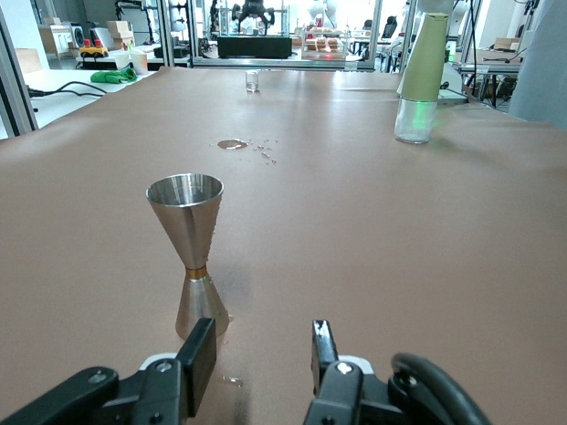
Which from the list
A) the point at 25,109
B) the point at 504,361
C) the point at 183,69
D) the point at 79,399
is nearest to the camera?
the point at 79,399

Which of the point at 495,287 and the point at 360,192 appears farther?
the point at 360,192

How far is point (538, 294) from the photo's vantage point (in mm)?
319

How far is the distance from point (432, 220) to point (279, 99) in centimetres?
77.7

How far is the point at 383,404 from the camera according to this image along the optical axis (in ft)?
0.350

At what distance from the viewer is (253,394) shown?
0.743ft

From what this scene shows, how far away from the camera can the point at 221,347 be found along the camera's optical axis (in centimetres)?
25.9

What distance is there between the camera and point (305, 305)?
29.9 centimetres

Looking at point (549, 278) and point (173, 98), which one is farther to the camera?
point (173, 98)

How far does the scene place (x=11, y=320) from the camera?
0.906ft

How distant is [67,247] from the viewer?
1.203 feet

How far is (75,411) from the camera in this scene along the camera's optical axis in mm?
99

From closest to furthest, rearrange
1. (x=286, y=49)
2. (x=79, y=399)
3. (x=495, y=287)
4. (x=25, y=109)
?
1. (x=79, y=399)
2. (x=495, y=287)
3. (x=25, y=109)
4. (x=286, y=49)

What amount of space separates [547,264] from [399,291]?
17.1 cm

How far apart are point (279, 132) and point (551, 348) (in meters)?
0.610

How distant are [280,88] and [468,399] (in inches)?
50.31

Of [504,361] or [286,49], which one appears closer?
[504,361]

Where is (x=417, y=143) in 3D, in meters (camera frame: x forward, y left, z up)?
(0.718, -0.273, 0.140)

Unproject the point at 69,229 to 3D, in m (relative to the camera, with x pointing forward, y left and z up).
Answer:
(0.398, 0.241, -0.019)

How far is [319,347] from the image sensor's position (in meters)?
0.138

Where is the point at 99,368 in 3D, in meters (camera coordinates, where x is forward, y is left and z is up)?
(0.112, 0.059, -0.050)

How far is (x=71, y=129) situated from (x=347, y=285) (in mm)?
706

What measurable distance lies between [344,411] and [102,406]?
72 millimetres
